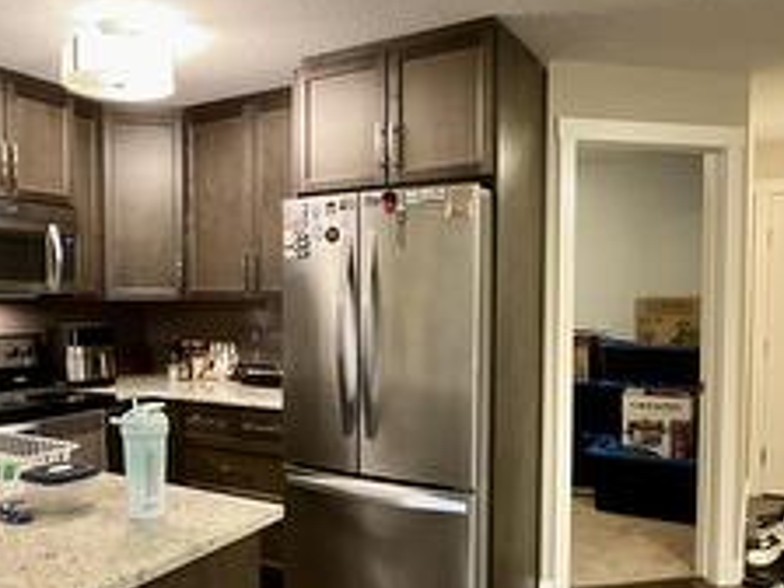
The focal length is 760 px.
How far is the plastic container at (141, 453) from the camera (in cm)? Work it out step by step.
Endpoints: (138, 402), (157, 517)
Real span ≈ 25.1 cm
Apparent span = √((157 - 138)² + (517 - 402)²) = 117 px
Depth = focal length × real span / apparent span = 760 × 25.1 / 117 = 163.0 cm
